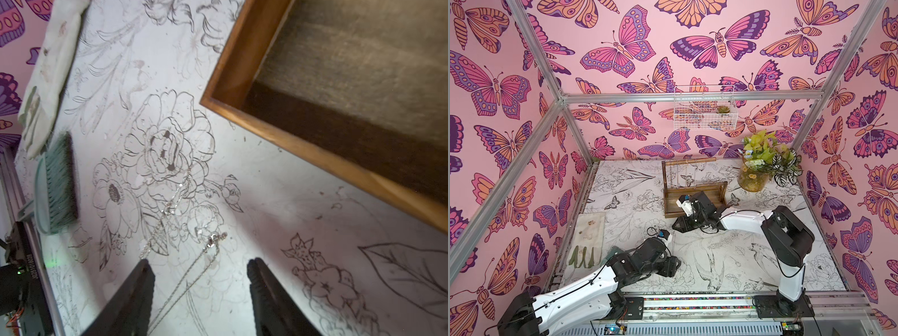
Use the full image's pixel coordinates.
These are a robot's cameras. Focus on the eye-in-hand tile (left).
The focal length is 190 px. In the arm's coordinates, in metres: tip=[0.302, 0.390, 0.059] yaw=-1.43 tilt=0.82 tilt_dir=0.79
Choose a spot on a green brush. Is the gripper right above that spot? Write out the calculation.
Green brush: pixel (60, 182)
Going straight down, the gripper lands at: (237, 249)
Error right in the picture ≈ -0.254 m
Error up in the picture ≈ 0.049 m
Picture right, in the arm's axes = (cos(yaw), sin(yaw)) = (cos(-1.43), sin(-1.43)) = (0.140, -0.990)
Picture up, in the arm's axes = (-sin(yaw), cos(yaw)) = (0.990, 0.140)
Move = error right × picture right + error up × picture up = -0.254 × (0.140, -0.990) + 0.049 × (0.990, 0.140) = (0.013, 0.258) m
New position = tip + move = (0.302, 0.390) + (0.013, 0.258) = (0.315, 0.648) m
Length of the move = √(0.013² + 0.258²) = 0.258 m
Lined up (within 0.02 m)? 0.258 ≥ 0.02, so no
